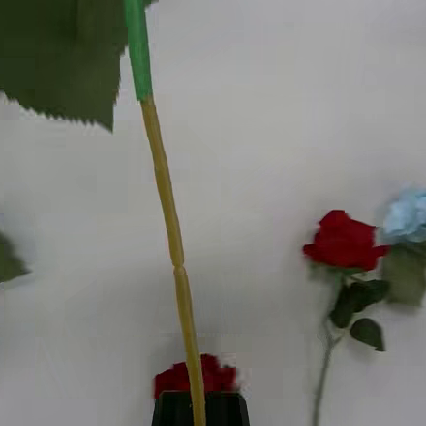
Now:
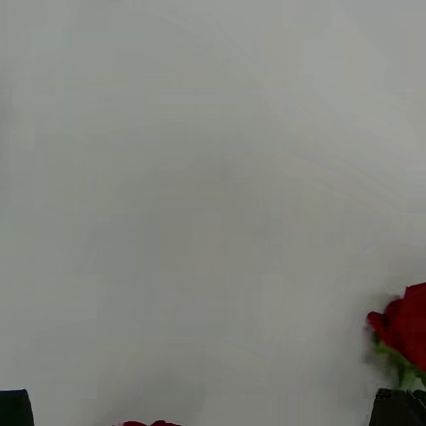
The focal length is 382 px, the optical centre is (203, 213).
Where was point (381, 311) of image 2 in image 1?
[311, 242]
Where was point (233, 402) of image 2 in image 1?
[235, 331]
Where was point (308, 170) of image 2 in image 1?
[230, 171]
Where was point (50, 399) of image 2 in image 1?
[125, 367]
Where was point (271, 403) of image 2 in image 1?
[259, 324]
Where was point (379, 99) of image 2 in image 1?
[261, 102]
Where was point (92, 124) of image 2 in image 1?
[84, 198]
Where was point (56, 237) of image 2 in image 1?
[91, 273]
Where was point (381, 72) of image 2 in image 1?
[257, 83]
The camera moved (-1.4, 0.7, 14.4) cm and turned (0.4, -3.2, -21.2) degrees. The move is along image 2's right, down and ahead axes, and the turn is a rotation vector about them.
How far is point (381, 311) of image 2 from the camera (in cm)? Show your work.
In image 1: (311, 242)
Lens distortion: small
With the camera's turn undone = (311, 242) rotated by (-0.4, 3.2, 21.2) degrees = (315, 287)
Parallax in x = 315 - 381 = -66 px
Pixels from centre = 315 - 203 = 112 px
Depth = (focal length * move right - pixels from centre * move ahead) / parallax = (382 * (-1.4) - 112 * 14.4) / (-66) = (-534.8 - 1612.8) / (-66) = -2147.6 / (-66) = 32.5 cm
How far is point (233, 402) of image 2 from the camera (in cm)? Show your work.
In image 1: (235, 331)
Lens distortion: small
With the camera's turn undone = (235, 331) rotated by (-0.4, 3.2, 21.2) degrees = (211, 342)
Parallax in y = 342 - 402 = -60 px
Pixels from centre = 342 - 213 = 129 px
Depth = (focal length * move down - pixels from centre * move ahead) / parallax = (382 * 0.7 - 129 * 14.4) / (-60) = (267.4 - 1857.6) / (-60) = -1590.2 / (-60) = 26.5 cm
